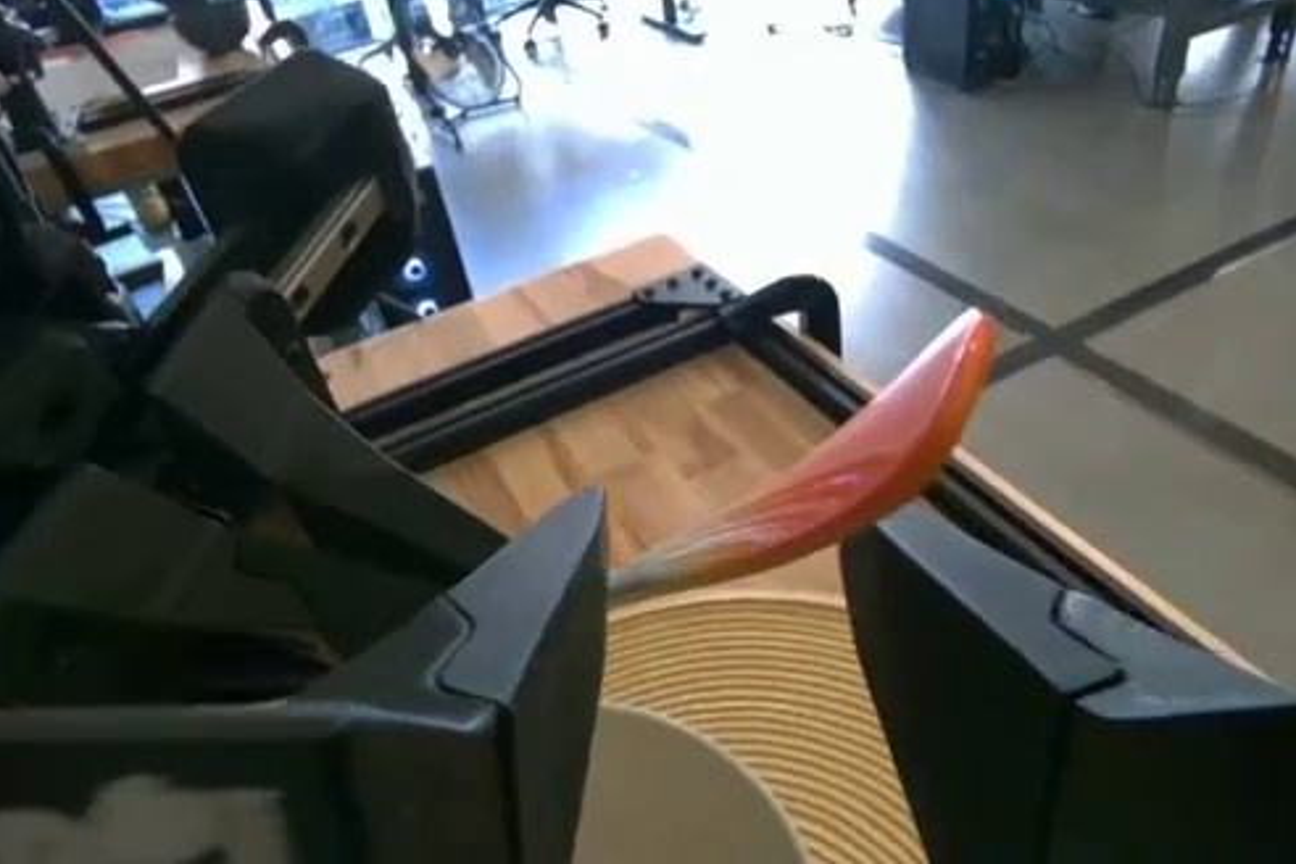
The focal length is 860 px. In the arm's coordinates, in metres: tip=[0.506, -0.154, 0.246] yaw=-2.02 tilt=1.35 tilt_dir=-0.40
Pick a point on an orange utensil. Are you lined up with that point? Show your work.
Orange utensil: pixel (881, 457)
Going straight down, the gripper lands at: (749, 532)
Gap right in the picture ≈ 0.017 m
Gap up in the picture ≈ 0.000 m
Picture right, in the arm's axes = (cos(yaw), sin(yaw)) = (cos(-2.02), sin(-2.02)) = (-0.434, -0.901)
Picture up, in the arm's axes = (-sin(yaw), cos(yaw)) = (0.901, -0.434)
Move = gap right × picture right + gap up × picture up = 0.017 × (-0.434, -0.901) + 0.000 × (0.901, -0.434) = (-0.007, -0.015) m
Goal = tip + move = (0.506, -0.154) + (-0.007, -0.015) = (0.499, -0.169) m
Distance to move = √((-0.007)² + (-0.015)²) = 0.017 m
Lined up (within 0.02 m)? 0.017 < 0.02, so yes
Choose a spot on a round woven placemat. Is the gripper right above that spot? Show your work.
Round woven placemat: pixel (733, 662)
Going straight down, the gripper lands at: (749, 532)
Gap right in the picture ≈ -0.027 m
Gap up in the picture ≈ 0.174 m (measured parallel to the ground, though from here the point appears below the landing spot)
Picture right, in the arm's axes = (cos(yaw), sin(yaw)) = (cos(-2.02), sin(-2.02)) = (-0.434, -0.901)
Picture up, in the arm's axes = (-sin(yaw), cos(yaw)) = (0.901, -0.434)
Move = gap right × picture right + gap up × picture up = -0.027 × (-0.434, -0.901) + 0.174 × (0.901, -0.434) = (0.168, -0.051) m
Goal = tip + move = (0.506, -0.154) + (0.168, -0.051) = (0.674, -0.205) m
Distance to move = √(0.168² + (-0.051)²) = 0.176 m
Lined up (within 0.02 m)? 0.176 ≥ 0.02, so no
